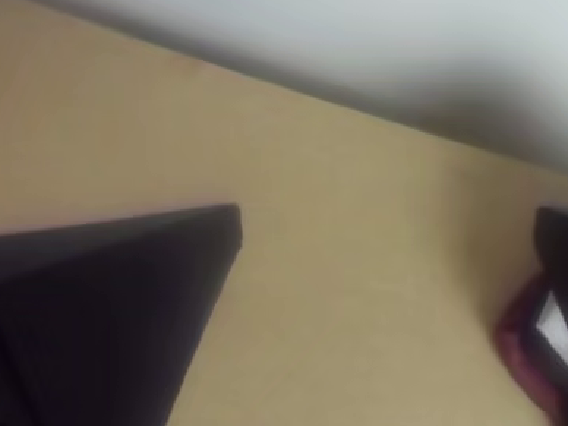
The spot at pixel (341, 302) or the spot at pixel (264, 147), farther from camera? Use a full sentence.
Between the spot at pixel (341, 302) and the spot at pixel (264, 147), the object deeper in the scene is the spot at pixel (264, 147).
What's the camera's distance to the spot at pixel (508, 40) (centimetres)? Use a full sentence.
Measured from the camera, the spot at pixel (508, 40) is 48.4 cm away.
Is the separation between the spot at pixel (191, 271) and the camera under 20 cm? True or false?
true
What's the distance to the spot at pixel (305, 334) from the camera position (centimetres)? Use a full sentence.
The spot at pixel (305, 334) has a depth from the camera of 35.3 cm.
